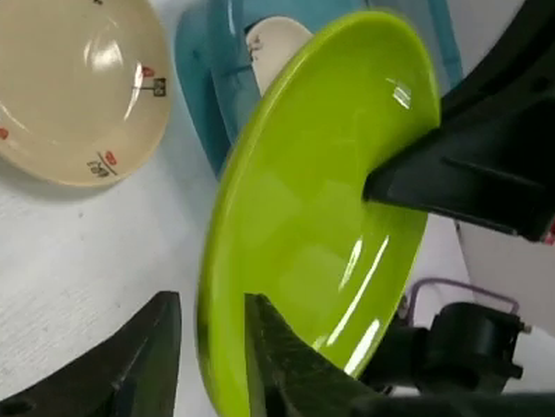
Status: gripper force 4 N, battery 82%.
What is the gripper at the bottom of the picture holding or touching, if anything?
A bright green plate
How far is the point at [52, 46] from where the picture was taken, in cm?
approx. 32.1 centimeters
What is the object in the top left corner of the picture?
A cream dish with small red and dark markings
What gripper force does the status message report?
4 N
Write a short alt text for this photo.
Robot grippers around tableware on a white surface
